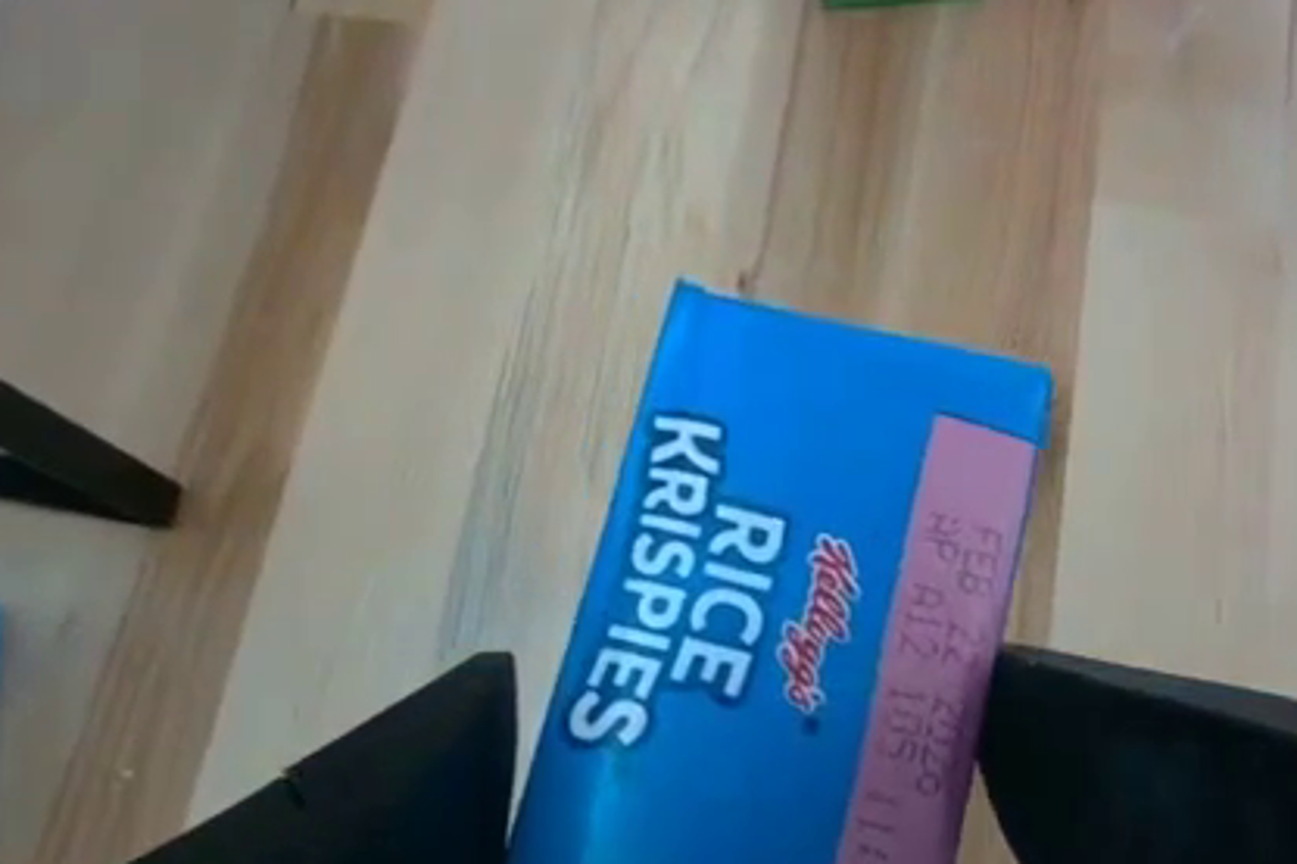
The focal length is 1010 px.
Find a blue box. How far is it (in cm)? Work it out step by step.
Position in the image: (740, 818)
Opposite edges: (574, 625), (978, 718)
Size in the image = √((978 − 574)² + (718 − 625)²) = 415 px
Actual size ≈ 4.1 cm
Distance from the camera = focal length × actual size ÷ size in the image = 1010 × 4.1 ÷ 415 = 10.0 cm
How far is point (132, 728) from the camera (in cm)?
24.5
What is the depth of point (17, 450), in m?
0.191
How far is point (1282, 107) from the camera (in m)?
0.269
